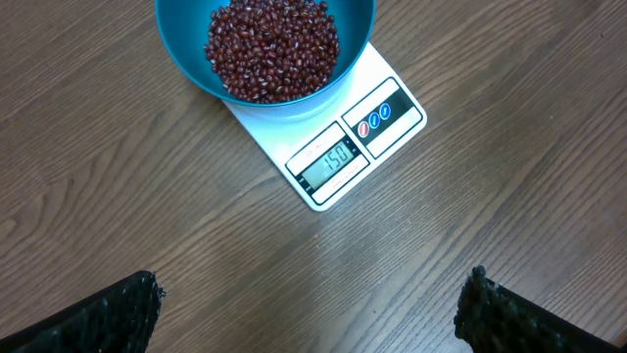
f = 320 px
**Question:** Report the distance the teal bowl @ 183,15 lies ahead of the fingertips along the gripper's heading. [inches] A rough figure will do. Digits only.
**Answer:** 9

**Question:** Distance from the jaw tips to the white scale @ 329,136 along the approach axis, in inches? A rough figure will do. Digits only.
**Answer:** 9

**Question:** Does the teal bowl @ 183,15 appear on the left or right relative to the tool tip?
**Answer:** left

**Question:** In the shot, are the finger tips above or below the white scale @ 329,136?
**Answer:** Below.

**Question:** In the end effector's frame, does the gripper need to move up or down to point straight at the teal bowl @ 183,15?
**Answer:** up

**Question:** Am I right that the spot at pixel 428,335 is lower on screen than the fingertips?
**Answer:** Yes.

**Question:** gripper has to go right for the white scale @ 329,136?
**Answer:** Yes.

